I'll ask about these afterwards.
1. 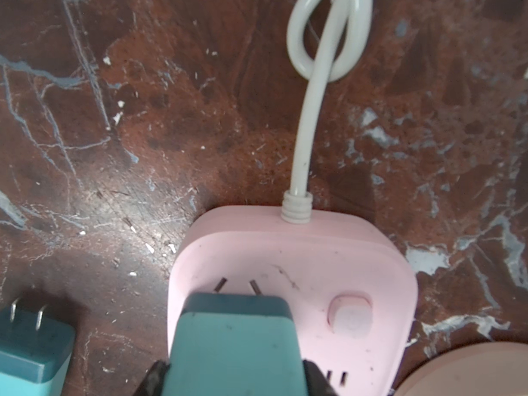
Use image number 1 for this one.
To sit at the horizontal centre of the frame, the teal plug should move right.
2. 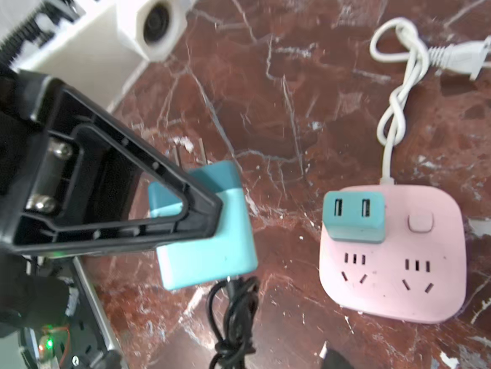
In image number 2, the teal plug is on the right.
